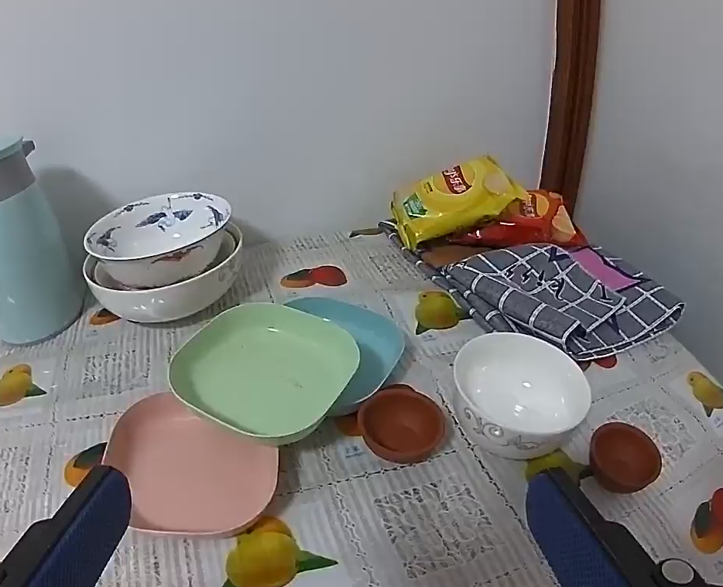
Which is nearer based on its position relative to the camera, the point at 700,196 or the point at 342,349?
the point at 342,349

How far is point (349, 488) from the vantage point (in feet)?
1.142

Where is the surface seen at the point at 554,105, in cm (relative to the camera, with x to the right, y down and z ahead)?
(34.9, -34.2, 76.1)

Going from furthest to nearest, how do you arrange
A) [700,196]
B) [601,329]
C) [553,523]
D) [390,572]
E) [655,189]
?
[655,189] → [700,196] → [601,329] → [390,572] → [553,523]

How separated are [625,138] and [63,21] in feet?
2.750

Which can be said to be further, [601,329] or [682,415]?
[601,329]

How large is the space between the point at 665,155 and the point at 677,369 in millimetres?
347

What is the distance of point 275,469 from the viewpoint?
12.90 inches

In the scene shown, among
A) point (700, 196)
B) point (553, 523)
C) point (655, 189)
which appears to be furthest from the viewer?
point (655, 189)

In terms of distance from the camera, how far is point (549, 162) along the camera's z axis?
815 millimetres

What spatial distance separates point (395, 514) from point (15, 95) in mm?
642

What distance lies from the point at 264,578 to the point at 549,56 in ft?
2.808

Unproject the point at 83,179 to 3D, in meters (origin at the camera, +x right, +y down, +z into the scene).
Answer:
(-0.366, -0.161, 0.544)

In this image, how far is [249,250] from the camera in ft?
2.175

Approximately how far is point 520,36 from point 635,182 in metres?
0.303

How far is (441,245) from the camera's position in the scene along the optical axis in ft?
2.181

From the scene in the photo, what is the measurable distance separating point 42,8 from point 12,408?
1.580 ft

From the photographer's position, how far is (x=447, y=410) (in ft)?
1.390

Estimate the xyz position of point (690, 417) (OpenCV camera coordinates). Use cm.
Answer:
(34.9, 12.0, 40.2)

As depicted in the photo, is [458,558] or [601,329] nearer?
[458,558]

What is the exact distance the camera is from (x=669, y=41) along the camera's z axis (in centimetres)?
52.8

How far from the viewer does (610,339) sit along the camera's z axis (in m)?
0.488

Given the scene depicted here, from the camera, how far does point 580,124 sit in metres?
0.746
